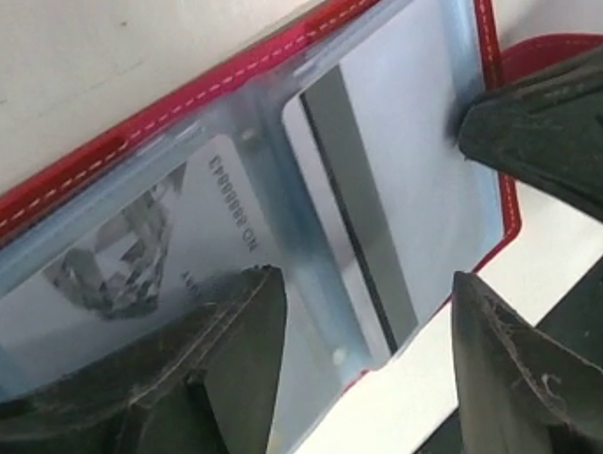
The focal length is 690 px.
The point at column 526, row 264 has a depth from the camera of 24.4 cm.
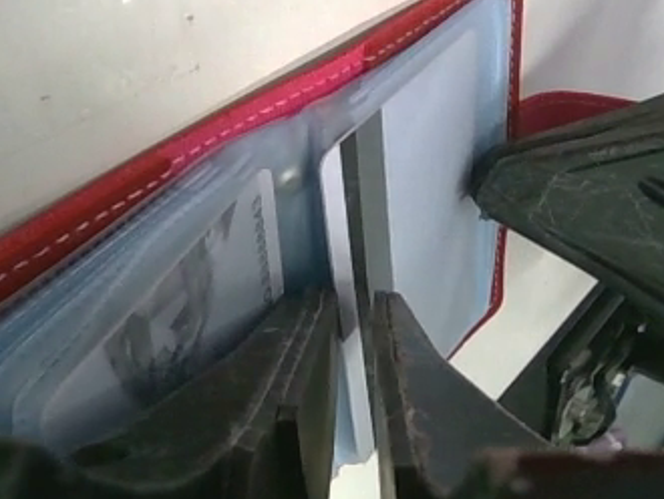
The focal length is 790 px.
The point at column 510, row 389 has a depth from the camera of 29.2 cm.
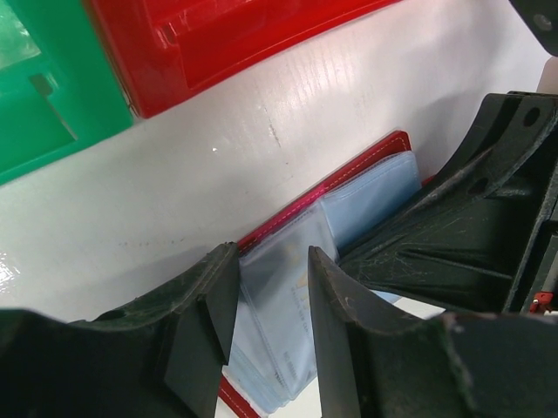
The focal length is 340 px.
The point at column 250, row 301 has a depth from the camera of 16.5 cm.
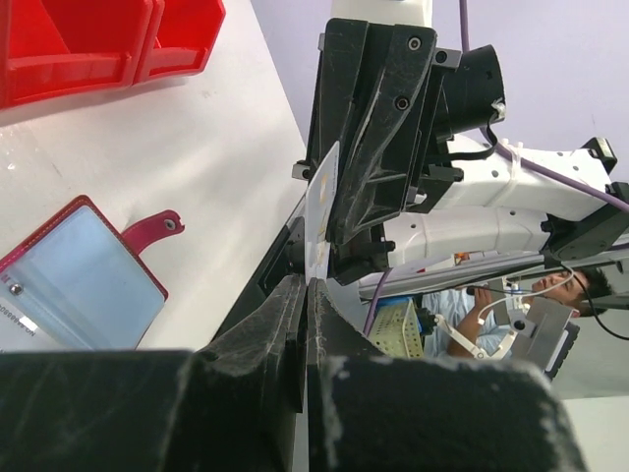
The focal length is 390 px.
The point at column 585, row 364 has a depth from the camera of 256.9 cm.
